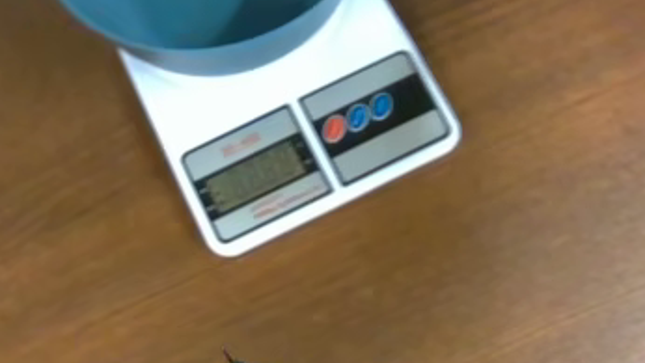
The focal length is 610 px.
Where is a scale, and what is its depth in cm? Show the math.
Position in the image: (293, 133)
Endpoints: (167, 158), (415, 46)
Size in pixels = √((415 - 167)² + (158 - 46)²) = 272 px
True size ≈ 15.4 cm
Distance from the camera = focal length · true size / size in pixels = 610 · 15.4 / 272 = 34.5 cm
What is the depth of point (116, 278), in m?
0.344
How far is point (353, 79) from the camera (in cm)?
34.0
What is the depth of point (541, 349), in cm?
31.3
